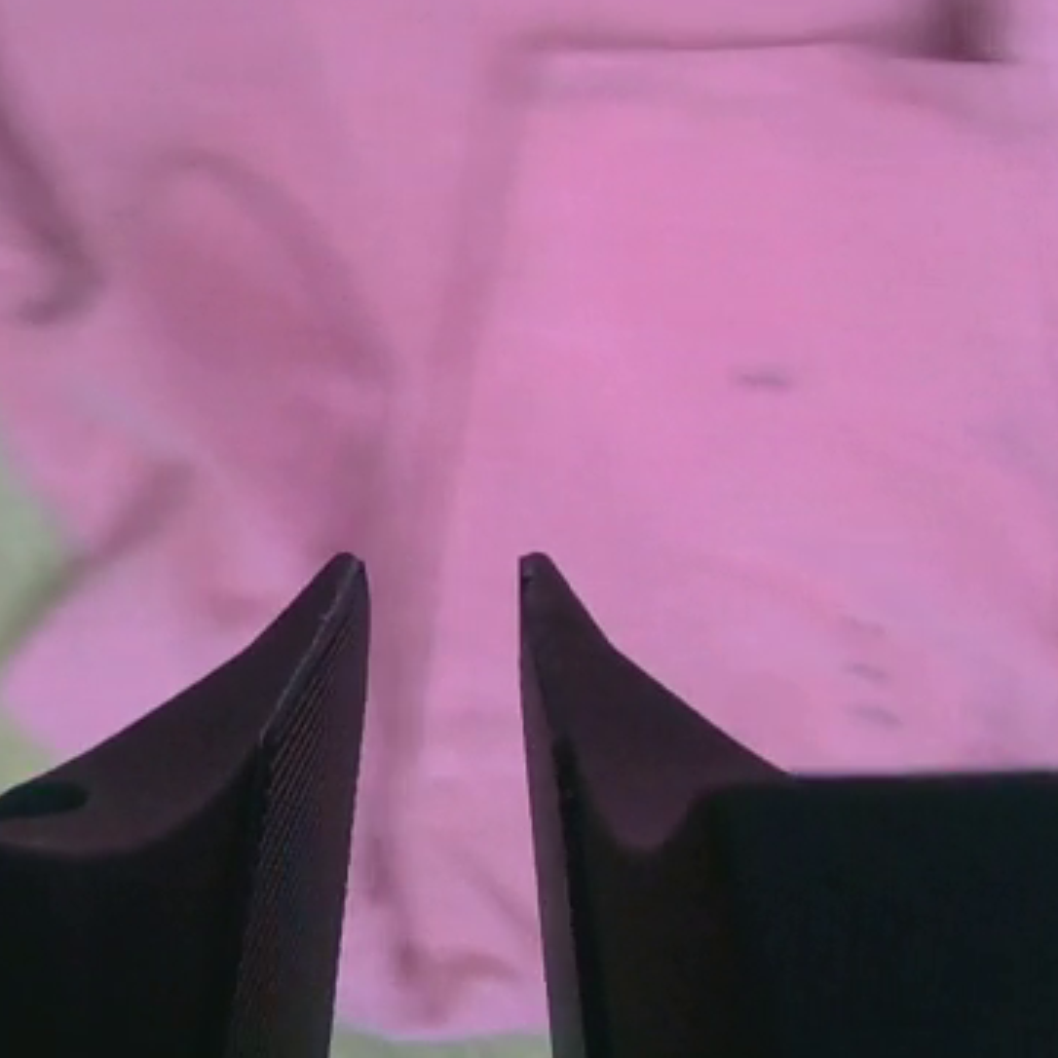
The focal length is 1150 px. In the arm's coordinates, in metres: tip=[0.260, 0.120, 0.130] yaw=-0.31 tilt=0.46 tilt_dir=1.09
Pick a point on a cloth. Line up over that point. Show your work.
Cloth: at (784, 173)
Spot straight below the gripper: (410, 305)
Offset right in the picture ≈ 0.082 m
Offset up in the picture ≈ 0.027 m
Picture right, in the arm's axes = (cos(yaw), sin(yaw)) = (cos(-0.31), sin(-0.31)) = (0.952, -0.305)
Picture up, in the arm's axes = (-sin(yaw), cos(yaw)) = (0.305, 0.952)
Move = offset right × picture right + offset up × picture up = 0.082 × (0.952, -0.305) + 0.027 × (0.305, 0.952) = (0.086, 0.001) m
Target = tip + move = (0.260, 0.120) + (0.086, 0.001) = (0.346, 0.121) m
Length of the move = √(0.086² + 0.001²) = 0.086 m
Lined up to begin with (within 0.02 m)? 0.086 ≥ 0.02, so no
